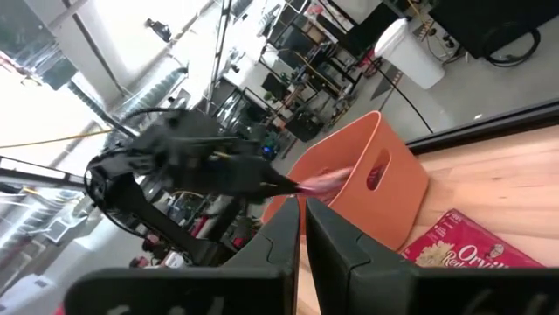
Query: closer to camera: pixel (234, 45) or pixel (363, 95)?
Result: pixel (363, 95)
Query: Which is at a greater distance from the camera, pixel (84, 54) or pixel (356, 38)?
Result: pixel (356, 38)
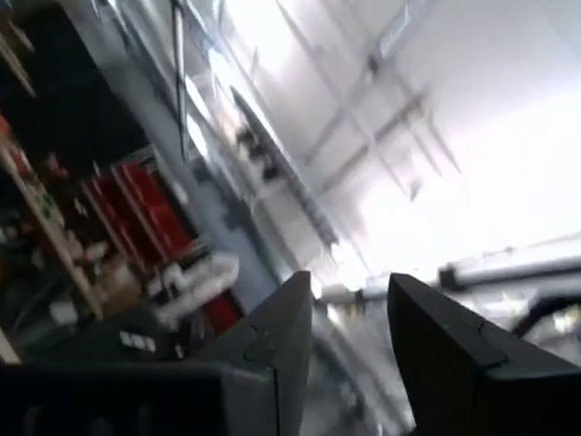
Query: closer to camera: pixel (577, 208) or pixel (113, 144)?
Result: pixel (577, 208)
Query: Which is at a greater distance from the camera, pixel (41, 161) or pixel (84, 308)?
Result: pixel (41, 161)
